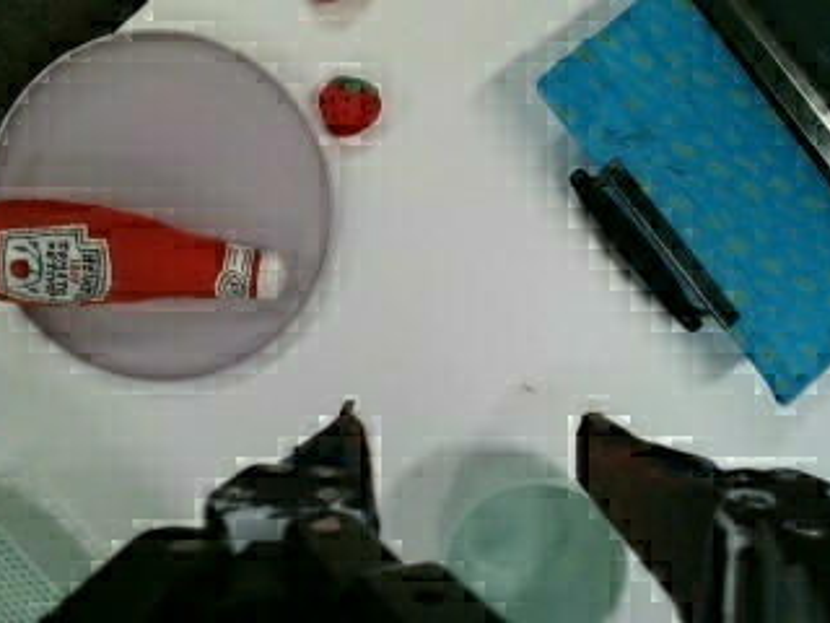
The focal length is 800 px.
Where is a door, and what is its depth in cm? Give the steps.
Position in the image: (727, 195)
Edge pixels: (633, 265), (793, 133)
Apparent size = √((793 - 633)² + (265 - 133)²) = 207 px
True size ≈ 13.9 cm
Distance = focal length · true size / apparent size = 800 · 13.9 / 207 = 53.7 cm
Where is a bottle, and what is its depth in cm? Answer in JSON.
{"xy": [110, 268], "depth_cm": 53.4}
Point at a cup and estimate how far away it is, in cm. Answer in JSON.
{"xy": [535, 551], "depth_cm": 56.8}
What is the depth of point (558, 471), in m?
0.58
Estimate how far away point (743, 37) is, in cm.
54.5
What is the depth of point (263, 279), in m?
0.55
